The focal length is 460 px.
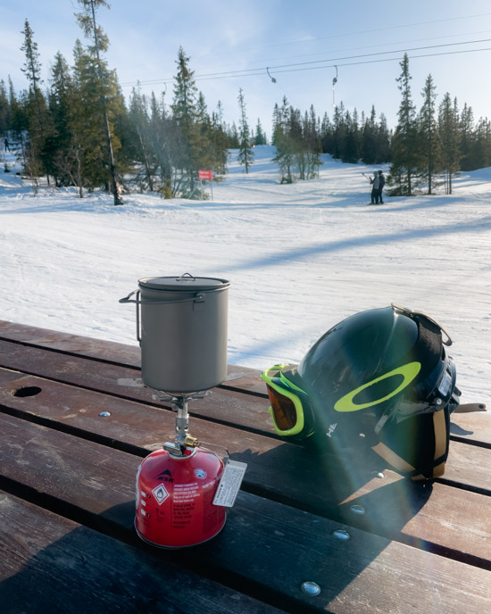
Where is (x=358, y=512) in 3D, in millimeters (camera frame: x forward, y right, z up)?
(1229, 300, -547)

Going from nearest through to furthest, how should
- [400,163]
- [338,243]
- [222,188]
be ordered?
[338,243] → [400,163] → [222,188]

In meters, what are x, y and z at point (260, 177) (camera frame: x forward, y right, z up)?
(54.31, 1.73, 15.26)

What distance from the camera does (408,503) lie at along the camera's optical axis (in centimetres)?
127

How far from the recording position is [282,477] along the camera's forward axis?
138cm

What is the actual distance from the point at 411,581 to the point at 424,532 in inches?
7.0

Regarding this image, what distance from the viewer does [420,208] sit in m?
21.8

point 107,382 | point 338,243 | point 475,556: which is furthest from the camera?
point 338,243

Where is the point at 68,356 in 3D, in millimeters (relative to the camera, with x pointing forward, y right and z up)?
(2494, -956, -267)

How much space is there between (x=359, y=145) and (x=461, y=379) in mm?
71975

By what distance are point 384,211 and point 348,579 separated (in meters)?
20.9

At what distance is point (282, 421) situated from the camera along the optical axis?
1543 mm

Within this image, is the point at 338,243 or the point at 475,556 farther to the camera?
the point at 338,243

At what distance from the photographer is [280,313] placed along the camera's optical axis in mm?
5984

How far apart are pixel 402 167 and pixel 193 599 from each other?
1433 inches

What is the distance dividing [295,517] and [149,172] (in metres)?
40.1

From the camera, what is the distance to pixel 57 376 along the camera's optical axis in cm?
220

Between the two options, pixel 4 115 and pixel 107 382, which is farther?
pixel 4 115

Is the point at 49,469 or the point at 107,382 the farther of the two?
the point at 107,382

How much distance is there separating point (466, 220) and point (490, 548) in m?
17.6

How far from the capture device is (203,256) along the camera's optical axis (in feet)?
35.0

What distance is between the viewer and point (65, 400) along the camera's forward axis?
1.92 metres

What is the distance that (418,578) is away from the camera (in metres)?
1.00
